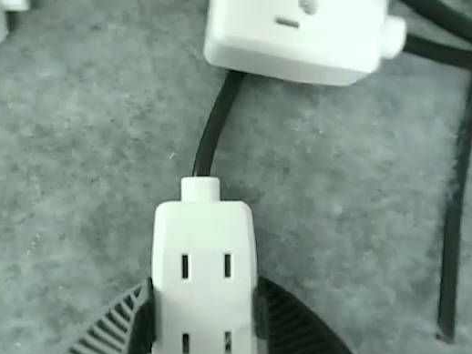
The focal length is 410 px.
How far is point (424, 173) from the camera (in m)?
0.151
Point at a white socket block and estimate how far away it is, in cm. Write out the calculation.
Position in the image: (306, 41)
Edge pixels: (205, 42), (404, 42)
Span in the image = 404 - 205 = 199 px
True span: about 6.0 cm
Depth = focal length * true span / span in the image = 410 * 6.0 / 199 = 12.4 cm
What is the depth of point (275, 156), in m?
0.142
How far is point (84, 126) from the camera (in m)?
0.131
